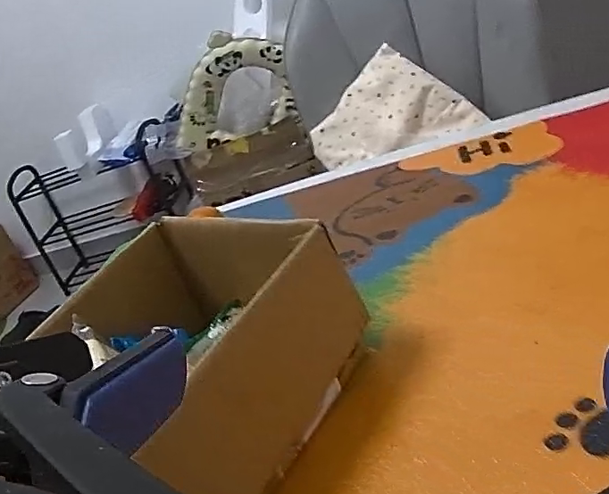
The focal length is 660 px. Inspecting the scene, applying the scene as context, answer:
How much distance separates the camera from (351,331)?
403 mm

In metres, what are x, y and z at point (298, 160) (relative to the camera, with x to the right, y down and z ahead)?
(-0.018, -0.250, 1.920)

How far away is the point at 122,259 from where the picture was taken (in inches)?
18.10

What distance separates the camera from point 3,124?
7.795 feet

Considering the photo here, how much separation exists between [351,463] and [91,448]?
303 mm

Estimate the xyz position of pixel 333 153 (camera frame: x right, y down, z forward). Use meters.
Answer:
(0.050, -0.161, 1.153)

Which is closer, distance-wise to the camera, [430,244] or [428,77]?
[430,244]

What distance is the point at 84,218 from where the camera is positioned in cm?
253.4

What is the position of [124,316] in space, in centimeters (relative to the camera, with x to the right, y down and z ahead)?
(-12.7, 5.1, 46.0)

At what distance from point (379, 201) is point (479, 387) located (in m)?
0.274

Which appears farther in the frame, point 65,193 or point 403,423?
point 65,193

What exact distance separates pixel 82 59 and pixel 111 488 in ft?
7.716

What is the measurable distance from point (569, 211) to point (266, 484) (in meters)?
0.303

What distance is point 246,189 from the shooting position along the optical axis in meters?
1.977

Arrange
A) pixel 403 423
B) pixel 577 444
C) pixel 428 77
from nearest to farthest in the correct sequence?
pixel 577 444 → pixel 403 423 → pixel 428 77

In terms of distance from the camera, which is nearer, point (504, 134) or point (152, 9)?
point (504, 134)

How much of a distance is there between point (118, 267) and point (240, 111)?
1.520m

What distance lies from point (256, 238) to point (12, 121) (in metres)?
2.266

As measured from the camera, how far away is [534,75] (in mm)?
1017

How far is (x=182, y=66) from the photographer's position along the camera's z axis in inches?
84.62

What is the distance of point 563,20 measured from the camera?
189.8 centimetres

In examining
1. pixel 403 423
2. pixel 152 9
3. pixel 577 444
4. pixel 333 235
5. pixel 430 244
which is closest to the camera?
pixel 577 444

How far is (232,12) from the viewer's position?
2033 millimetres
